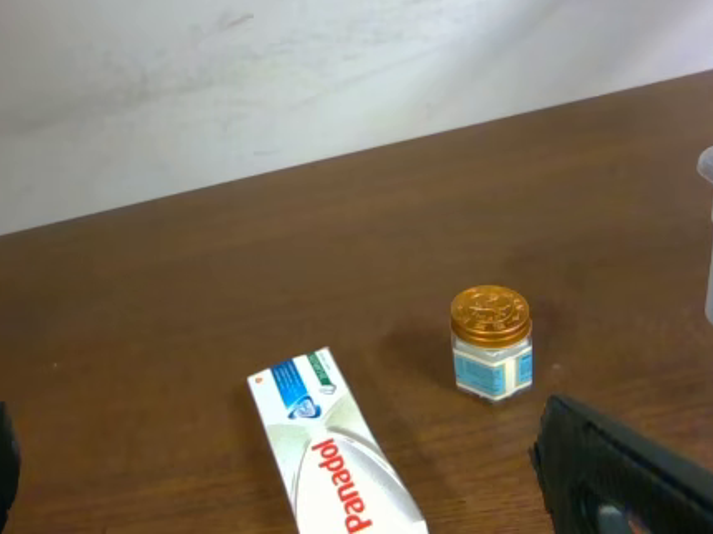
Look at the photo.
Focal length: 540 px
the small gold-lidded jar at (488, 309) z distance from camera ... 0.278 m
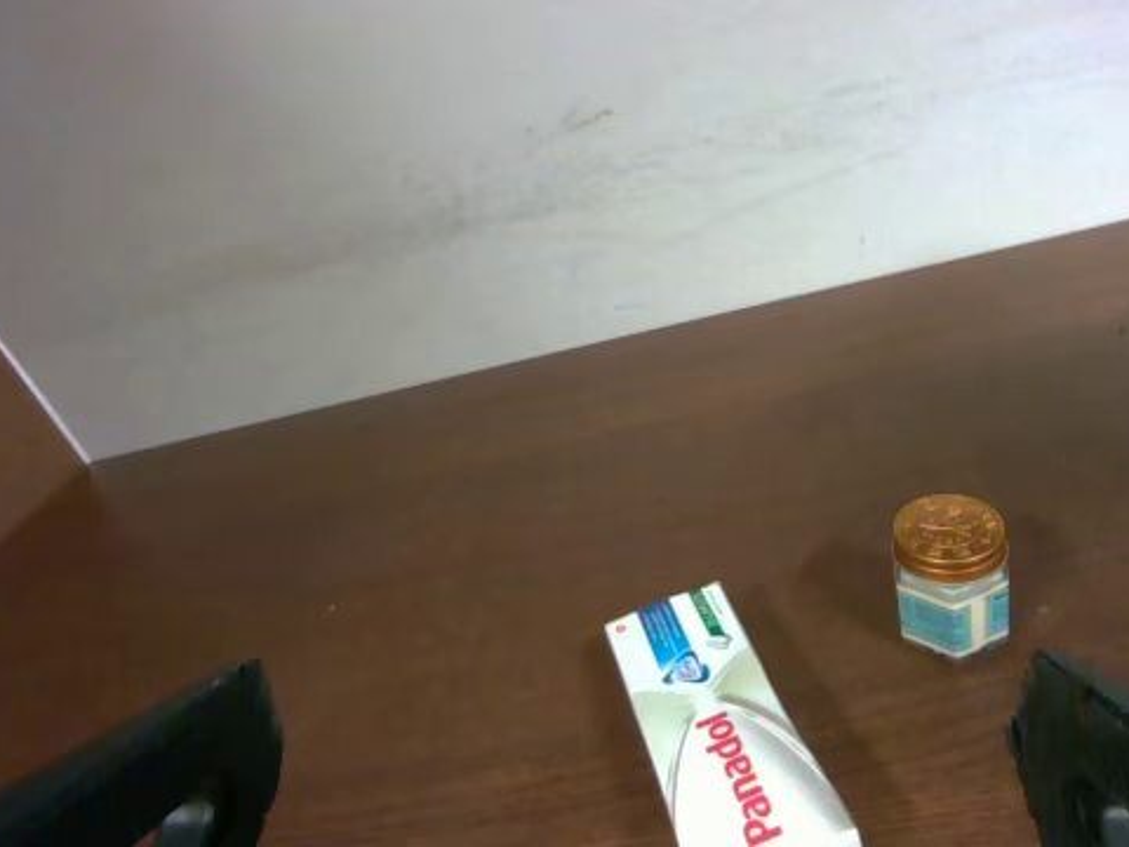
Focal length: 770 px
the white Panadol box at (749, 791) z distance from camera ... 0.234 m
